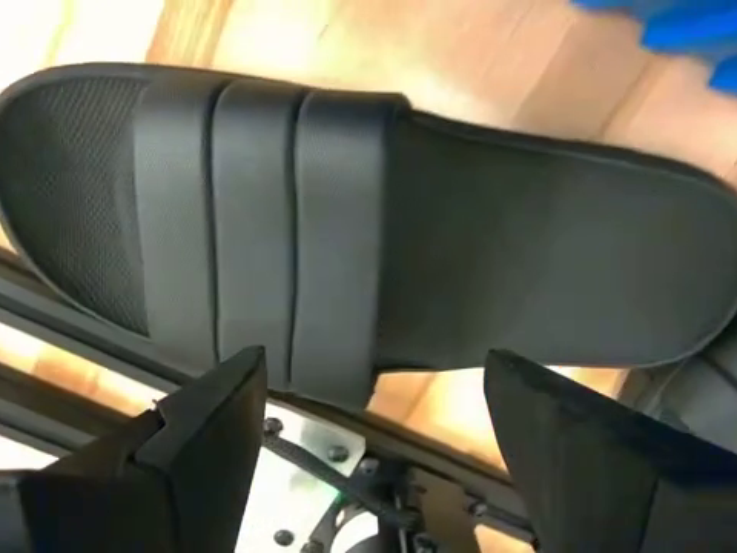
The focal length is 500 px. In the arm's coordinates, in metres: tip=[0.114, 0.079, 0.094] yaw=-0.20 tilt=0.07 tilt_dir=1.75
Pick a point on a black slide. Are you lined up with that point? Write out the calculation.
Black slide: pixel (360, 246)
Spot straight below the gripper: (369, 293)
Gap right in the image ≈ -0.003 m
Gap up in the image ≈ 0.016 m
Image right, in the arm's axes = (cos(yaw), sin(yaw)) = (cos(-0.20), sin(-0.20)) = (0.980, -0.199)
Image up, in the arm's axes = (-sin(yaw), cos(yaw)) = (0.199, 0.980)
Move = gap right * image right + gap up * image up = -0.003 * (0.980, -0.199) + 0.016 * (0.199, 0.980) = (0.000, 0.016) m
Goal = tip + move = (0.114, 0.079) + (0.000, 0.016) = (0.114, 0.095) m
Distance to move = sqrt(0.000^2 + 0.016^2) = 0.016 m
Lined up (within 0.02 m)? 0.016 < 0.02, so yes
